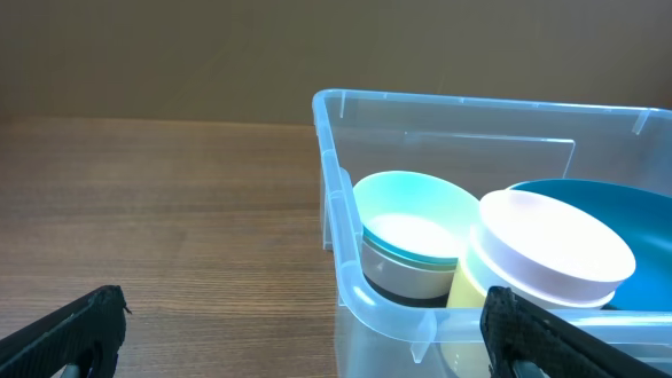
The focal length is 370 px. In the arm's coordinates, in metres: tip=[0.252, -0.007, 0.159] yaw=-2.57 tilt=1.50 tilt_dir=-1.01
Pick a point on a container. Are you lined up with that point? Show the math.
Container: at (490, 143)
Spot straight below the gripper: below the picture
Offset right in the picture ≈ 0.203 m
Offset up in the picture ≈ 0.292 m
Picture right, in the arm's axes = (cos(yaw), sin(yaw)) = (cos(-2.57), sin(-2.57)) = (-0.841, -0.541)
Picture up, in the arm's axes = (-sin(yaw), cos(yaw)) = (0.541, -0.841)
Move = offset right · picture right + offset up · picture up = 0.203 · (-0.841, -0.541) + 0.292 · (0.541, -0.841) = (-0.013, -0.355) m
New position = tip + move = (0.252, -0.007) + (-0.013, -0.355) = (0.239, -0.362) m
Length of the move = √((-0.013)² + (-0.355)²) = 0.355 m
Lined up (within 0.02 m)? 0.355 ≥ 0.02, so no
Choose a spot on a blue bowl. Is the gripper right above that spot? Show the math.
Blue bowl: at (632, 210)
Spot straight below the gripper: below the picture
Offset right in the picture ≈ 0.319 m
Offset up in the picture ≈ 0.218 m
Picture right, in the arm's axes = (cos(yaw), sin(yaw)) = (cos(-2.57), sin(-2.57)) = (-0.841, -0.541)
Picture up, in the arm's axes = (-sin(yaw), cos(yaw)) = (0.541, -0.841)
Move = offset right · picture right + offset up · picture up = 0.319 · (-0.841, -0.541) + 0.218 · (0.541, -0.841) = (-0.150, -0.356) m
New position = tip + move = (0.252, -0.007) + (-0.150, -0.356) = (0.102, -0.363) m
Length of the move = √((-0.150)² + (-0.356)²) = 0.386 m
Lined up (within 0.02 m)? 0.386 ≥ 0.02, so no
